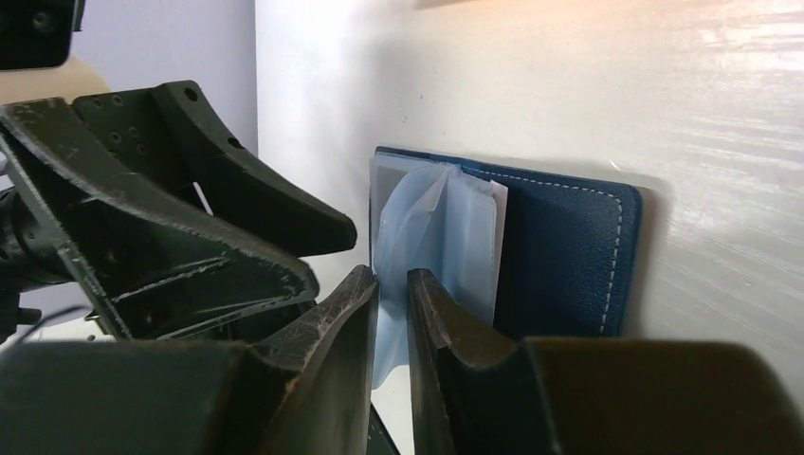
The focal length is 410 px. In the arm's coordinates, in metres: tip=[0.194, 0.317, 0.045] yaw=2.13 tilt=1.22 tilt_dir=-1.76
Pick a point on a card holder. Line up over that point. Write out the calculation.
Card holder: at (574, 217)
Where the gripper would land: (448, 268)
Gap right in the image ~ 0.047 m
Gap up in the image ~ 0.026 m
Image right, in the arm's axes = (cos(yaw), sin(yaw)) = (cos(2.13), sin(2.13)) = (-0.531, 0.848)
Image up, in the arm's axes = (-sin(yaw), cos(yaw)) = (-0.848, -0.531)
Move = gap right * image right + gap up * image up = 0.047 * (-0.531, 0.848) + 0.026 * (-0.848, -0.531) = (-0.047, 0.026) m
Target = tip + move = (0.194, 0.317) + (-0.047, 0.026) = (0.147, 0.343) m
Distance to move = sqrt((-0.047)**2 + 0.026**2) = 0.054 m
Lined up before the move (within 0.02 m)? 0.054 >= 0.02, so no
